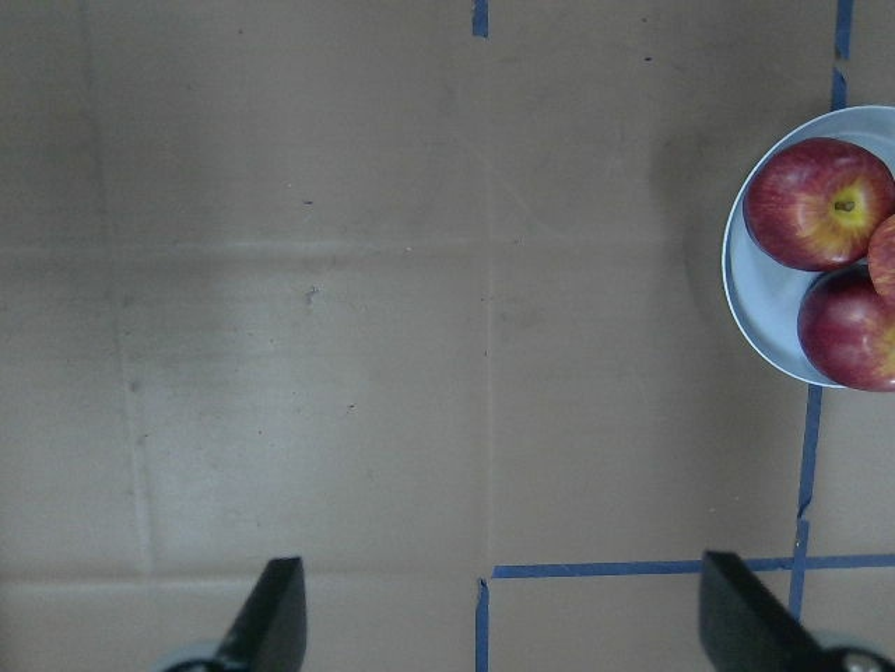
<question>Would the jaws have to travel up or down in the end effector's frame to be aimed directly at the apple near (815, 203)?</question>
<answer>up</answer>
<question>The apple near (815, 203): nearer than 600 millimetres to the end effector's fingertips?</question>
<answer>yep</answer>
